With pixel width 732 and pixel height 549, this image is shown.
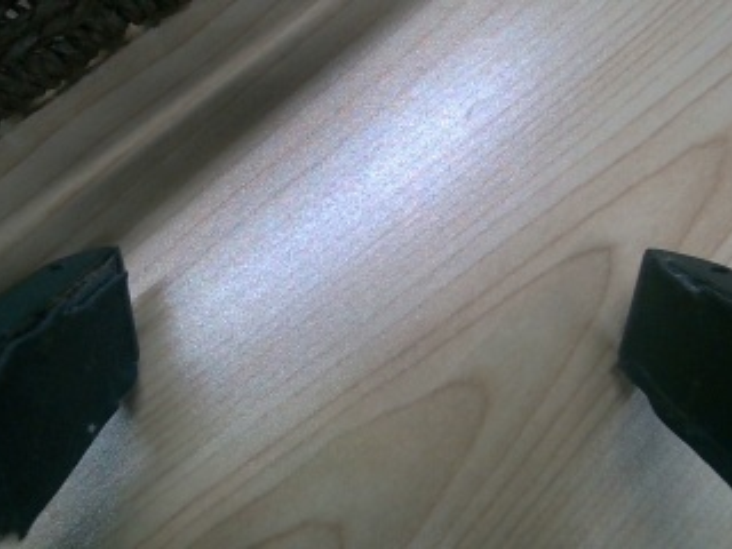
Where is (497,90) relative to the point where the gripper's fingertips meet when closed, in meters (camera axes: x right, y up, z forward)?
(0.025, 0.045, 0.004)

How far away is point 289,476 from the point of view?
0.297 ft

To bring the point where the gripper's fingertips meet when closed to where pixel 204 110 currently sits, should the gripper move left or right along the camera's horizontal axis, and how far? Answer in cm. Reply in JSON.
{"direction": "left", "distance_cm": 4.2}

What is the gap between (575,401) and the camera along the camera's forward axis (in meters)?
0.099

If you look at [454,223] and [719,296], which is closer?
[719,296]

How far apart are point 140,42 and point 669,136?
0.124m

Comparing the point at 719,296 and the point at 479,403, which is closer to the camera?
the point at 719,296

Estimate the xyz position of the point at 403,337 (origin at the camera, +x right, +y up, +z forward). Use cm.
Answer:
(0.7, -1.3, 10.0)

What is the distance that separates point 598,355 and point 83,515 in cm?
10.2

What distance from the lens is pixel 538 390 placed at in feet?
0.325

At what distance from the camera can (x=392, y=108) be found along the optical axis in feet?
0.370

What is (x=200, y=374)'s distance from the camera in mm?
94

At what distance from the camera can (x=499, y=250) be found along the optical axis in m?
0.106

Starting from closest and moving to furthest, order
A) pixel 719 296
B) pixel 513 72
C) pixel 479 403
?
pixel 719 296 → pixel 479 403 → pixel 513 72

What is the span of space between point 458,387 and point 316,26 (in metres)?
0.089

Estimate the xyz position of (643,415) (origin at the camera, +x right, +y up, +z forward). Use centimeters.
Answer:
(5.5, -2.8, 9.9)

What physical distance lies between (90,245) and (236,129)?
0.039 meters

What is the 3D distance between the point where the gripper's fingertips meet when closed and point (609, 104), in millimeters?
66

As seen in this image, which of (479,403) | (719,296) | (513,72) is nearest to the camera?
(719,296)

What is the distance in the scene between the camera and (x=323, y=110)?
112 millimetres

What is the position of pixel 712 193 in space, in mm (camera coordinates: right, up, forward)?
(77, 18, 113)

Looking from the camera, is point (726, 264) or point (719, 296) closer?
point (719, 296)

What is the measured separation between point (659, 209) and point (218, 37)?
0.107 metres

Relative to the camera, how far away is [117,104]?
0.352 ft

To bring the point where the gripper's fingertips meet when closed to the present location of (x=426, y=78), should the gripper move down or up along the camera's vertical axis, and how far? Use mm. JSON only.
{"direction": "up", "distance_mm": 47}

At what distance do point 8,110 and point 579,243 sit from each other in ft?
0.407

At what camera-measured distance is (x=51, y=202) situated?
0.101 m
